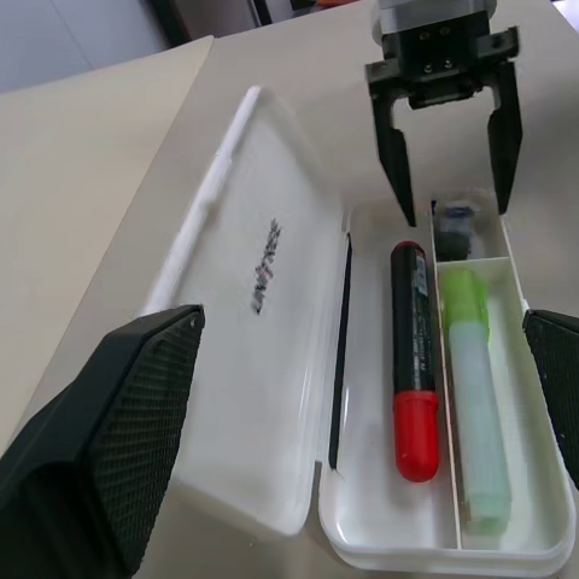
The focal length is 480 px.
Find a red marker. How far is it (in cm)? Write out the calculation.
Pixel: (413, 361)
Opposite edges: (393, 362), (434, 361)
Apparent size = √((434 − 393)² + (362 − 361)²) = 41 px
Real size ≈ 1.8 cm
Depth = focal length × real size ÷ apparent size = 480 × 1.8 ÷ 41 = 21.1 cm
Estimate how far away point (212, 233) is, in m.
0.172
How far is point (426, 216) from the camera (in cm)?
28.7
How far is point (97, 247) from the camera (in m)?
0.375
